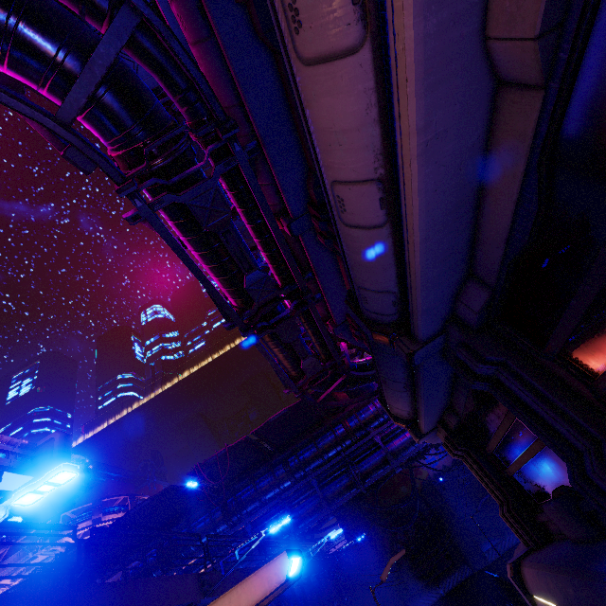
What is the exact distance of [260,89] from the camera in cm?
579

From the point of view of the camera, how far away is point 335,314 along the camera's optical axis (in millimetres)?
11180

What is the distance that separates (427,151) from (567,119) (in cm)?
97

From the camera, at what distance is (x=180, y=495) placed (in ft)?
63.7

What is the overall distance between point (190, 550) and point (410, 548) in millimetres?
17707

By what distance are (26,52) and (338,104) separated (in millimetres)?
5085

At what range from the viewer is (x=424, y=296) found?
3910mm

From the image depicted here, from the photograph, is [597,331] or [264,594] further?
[597,331]

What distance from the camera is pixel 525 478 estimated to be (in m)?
6.48

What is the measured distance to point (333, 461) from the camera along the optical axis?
66.0 feet

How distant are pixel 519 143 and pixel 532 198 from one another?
19.8 inches

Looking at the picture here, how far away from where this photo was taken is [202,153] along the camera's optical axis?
8.17 metres

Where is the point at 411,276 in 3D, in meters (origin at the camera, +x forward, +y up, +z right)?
(3.69, 0.32, 1.32)

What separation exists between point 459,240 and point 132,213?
574cm

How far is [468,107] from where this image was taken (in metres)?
2.41

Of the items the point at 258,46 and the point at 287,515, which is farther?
the point at 287,515

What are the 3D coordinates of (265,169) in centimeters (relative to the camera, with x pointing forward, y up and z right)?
(729, 322, -90)

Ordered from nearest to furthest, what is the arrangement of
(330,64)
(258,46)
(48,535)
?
(330,64)
(258,46)
(48,535)

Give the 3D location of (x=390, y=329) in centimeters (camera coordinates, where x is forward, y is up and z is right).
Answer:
(508, -44, 147)

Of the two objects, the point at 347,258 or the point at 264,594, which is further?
the point at 347,258

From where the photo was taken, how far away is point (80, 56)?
467cm

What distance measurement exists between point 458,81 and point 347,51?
2.83 ft

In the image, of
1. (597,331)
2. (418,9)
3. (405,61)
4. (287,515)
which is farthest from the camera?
(287,515)
